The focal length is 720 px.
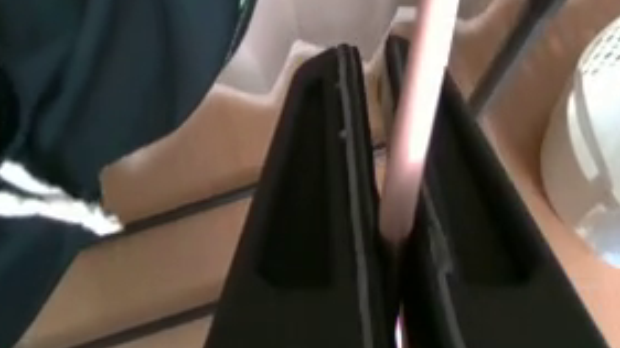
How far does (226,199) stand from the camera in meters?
1.242

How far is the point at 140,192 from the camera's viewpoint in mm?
1260

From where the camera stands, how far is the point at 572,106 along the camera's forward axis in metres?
0.962

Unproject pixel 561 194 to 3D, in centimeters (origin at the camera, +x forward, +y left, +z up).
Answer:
(114.1, -39.5, -3.2)

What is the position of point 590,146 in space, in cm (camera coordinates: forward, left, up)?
(90.0, -34.9, 3.5)

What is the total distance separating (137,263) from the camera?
1.235 m

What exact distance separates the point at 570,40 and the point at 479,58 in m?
0.175

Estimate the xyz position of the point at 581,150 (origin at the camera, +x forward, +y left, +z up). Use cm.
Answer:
(96.0, -36.0, 3.2)

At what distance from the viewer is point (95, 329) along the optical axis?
47.72 inches

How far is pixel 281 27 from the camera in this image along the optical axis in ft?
3.716

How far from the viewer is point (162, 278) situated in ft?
4.027

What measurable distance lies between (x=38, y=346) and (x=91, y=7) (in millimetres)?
959

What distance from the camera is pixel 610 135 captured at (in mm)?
1237

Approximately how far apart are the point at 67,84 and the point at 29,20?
5.7cm

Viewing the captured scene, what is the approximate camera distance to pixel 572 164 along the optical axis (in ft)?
3.371
